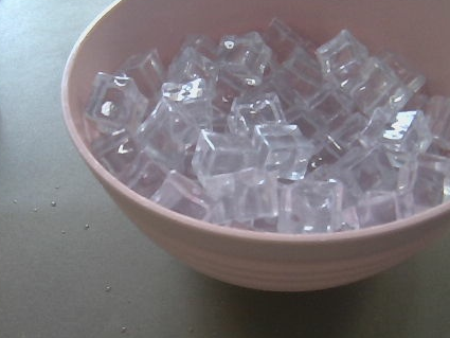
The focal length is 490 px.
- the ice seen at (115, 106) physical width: 2.8 centimetres
